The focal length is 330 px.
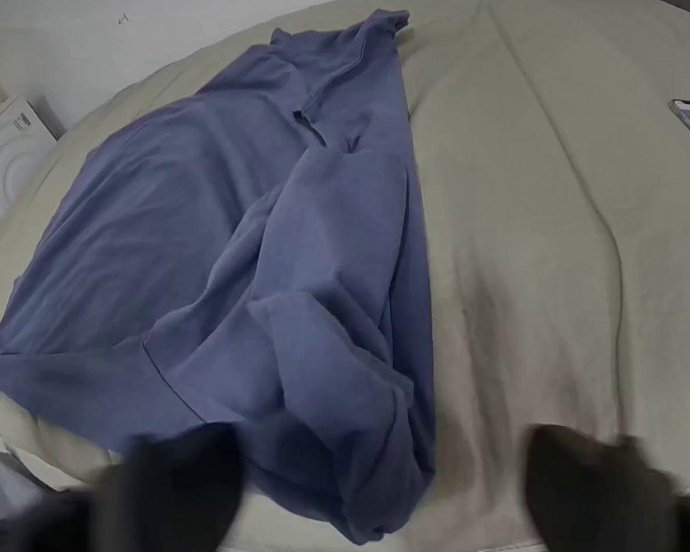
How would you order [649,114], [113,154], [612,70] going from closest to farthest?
[649,114], [612,70], [113,154]

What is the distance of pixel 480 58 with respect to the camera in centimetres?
28.0

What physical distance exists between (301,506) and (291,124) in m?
0.279

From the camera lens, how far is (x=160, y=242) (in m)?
0.243

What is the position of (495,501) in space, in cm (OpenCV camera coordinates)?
(5.7, 8.9, 10.0)

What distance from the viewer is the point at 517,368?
125mm

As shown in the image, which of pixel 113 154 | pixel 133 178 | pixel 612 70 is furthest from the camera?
pixel 113 154

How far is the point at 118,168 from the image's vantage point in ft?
1.167

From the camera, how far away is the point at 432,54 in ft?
1.006

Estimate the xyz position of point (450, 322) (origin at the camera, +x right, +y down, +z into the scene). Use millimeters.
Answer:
(49, 22, 147)

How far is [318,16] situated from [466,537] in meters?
0.845

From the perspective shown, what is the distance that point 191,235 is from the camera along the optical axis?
0.772ft

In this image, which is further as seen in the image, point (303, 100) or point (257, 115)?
point (257, 115)

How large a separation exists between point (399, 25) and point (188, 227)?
0.326 meters

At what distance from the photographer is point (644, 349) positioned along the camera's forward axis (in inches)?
4.20

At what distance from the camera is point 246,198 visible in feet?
0.767

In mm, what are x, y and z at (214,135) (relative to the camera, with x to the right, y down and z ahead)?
(-138, -143, 306)

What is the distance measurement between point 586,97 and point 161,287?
0.385m

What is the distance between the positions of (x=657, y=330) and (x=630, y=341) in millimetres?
19

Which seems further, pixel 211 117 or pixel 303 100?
pixel 211 117

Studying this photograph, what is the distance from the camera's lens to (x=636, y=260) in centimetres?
12.9

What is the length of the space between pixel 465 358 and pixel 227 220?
18.5 centimetres
